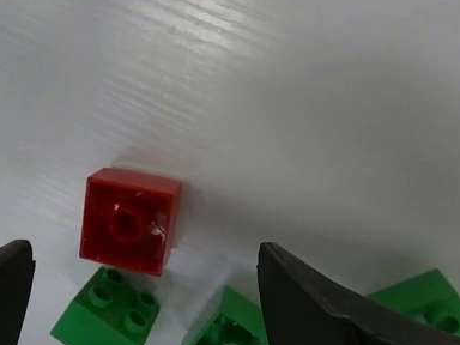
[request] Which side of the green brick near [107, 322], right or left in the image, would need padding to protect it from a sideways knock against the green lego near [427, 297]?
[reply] right
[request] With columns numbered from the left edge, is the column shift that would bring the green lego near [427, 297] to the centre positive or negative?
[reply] negative
